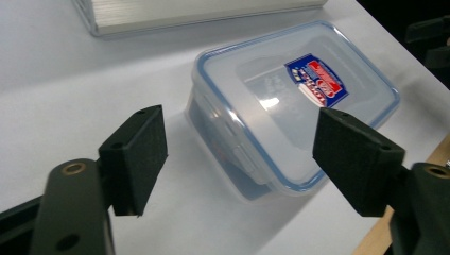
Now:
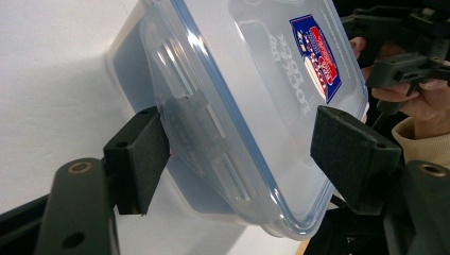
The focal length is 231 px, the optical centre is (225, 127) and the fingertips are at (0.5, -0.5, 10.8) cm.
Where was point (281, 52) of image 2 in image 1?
[276, 85]
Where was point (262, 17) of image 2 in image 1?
[261, 71]
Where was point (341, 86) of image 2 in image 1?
[348, 96]
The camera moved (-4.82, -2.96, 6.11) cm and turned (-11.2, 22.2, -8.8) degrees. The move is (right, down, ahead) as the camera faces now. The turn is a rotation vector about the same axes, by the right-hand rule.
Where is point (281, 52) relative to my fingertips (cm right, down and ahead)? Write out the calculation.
Match in image 1: (276, 85)
Lens distortion: small
Corrected for the turn = (276, 85) rotated by (11.2, -22.2, 8.8) degrees = (195, 38)
Disparity in x = 195 - 281 = -86 px
Pixels from centre = 195 - 225 = -30 px
Depth = (focal length * move right - pixels from centre * move ahead) / disparity = (231 * (-4.82) - (-30) * 6.11) / (-86) = (-1113.42 - (-183.3)) / (-86) = -930.12 / (-86) = 10.8 cm
Right of the camera = (x - centre x) * depth / focal length = (281 - 225) * 10.8 / 231 = 2.6 cm
Down from the camera = (y - centre y) * depth / focal length = (52 - 127) * 10.8 / 231 = -3.5 cm
Offset = (right, down, depth) - fingertips = (2.6, -3.5, 10.8) - (0.5, -0.5, 10.8) = (2.1, -3.0, 0.0) cm
Would closing now pinch that exact spot? no
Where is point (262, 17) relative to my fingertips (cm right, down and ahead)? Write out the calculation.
Match in image 1: (261, 71)
Lens distortion: small
Corrected for the turn = (261, 71) rotated by (11.2, -22.2, 8.8) degrees = (182, 19)
Disparity in x = 182 - 262 = -80 px
Pixels from centre = 182 - 225 = -43 px
Depth = (focal length * move right - pixels from centre * move ahead) / disparity = (231 * (-4.82) - (-43) * 6.11) / (-80) = (-1113.42 - (-262.73)) / (-80) = -850.69 / (-80) = 10.6 cm
Right of the camera = (x - centre x) * depth / focal length = (262 - 225) * 10.6 / 231 = 1.7 cm
Down from the camera = (y - centre y) * depth / focal length = (17 - 127) * 10.6 / 231 = -5.0 cm
Offset = (right, down, depth) - fingertips = (1.7, -5.0, 10.6) - (0.5, -0.5, 10.8) = (1.2, -4.5, -0.2) cm
Would closing now pinch that exact spot? no
